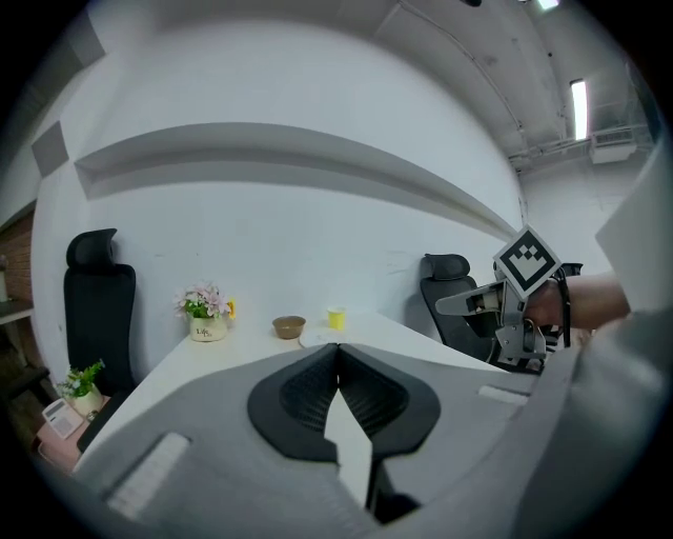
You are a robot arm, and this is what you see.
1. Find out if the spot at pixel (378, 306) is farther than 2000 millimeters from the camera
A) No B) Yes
A)
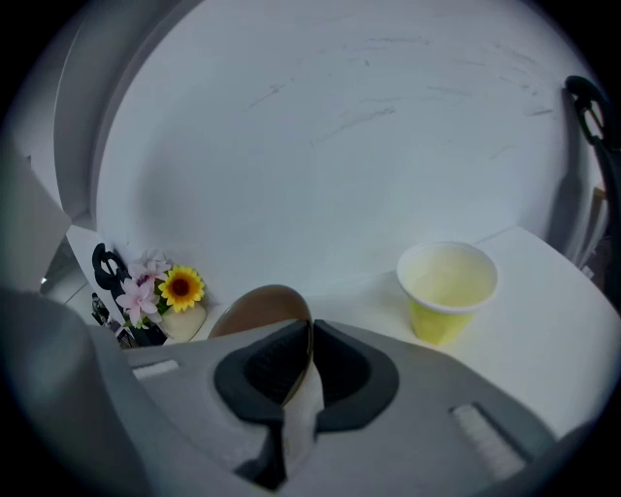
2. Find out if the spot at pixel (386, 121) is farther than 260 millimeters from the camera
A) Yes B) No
B)
